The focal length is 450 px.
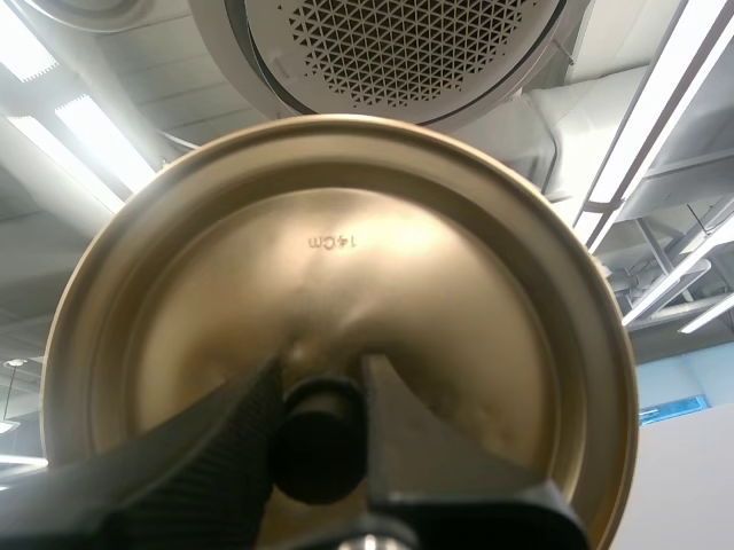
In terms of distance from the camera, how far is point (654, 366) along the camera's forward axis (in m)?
4.97

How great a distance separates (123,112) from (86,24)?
0.44 metres

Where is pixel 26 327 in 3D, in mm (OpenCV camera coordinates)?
(-2162, 333, 2739)

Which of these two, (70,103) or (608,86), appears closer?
(70,103)

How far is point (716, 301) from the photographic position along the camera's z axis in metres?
4.50

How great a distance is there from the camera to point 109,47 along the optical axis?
1801 mm

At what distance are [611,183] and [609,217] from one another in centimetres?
26.8

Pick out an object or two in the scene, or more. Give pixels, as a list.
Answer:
- lid [343, 251]

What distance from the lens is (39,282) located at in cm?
241.6

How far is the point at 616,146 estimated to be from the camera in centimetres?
168.3

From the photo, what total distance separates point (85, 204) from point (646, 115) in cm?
232.6

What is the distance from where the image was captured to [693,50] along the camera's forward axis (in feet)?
4.27

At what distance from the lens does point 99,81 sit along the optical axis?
167.0cm

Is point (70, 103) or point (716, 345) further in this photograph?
point (716, 345)

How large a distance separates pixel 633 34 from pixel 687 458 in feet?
6.43

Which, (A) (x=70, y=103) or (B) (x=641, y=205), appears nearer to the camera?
(A) (x=70, y=103)

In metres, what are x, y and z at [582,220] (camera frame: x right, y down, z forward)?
(1.010, -0.260, 2.169)

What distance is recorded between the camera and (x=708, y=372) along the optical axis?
16.029 feet
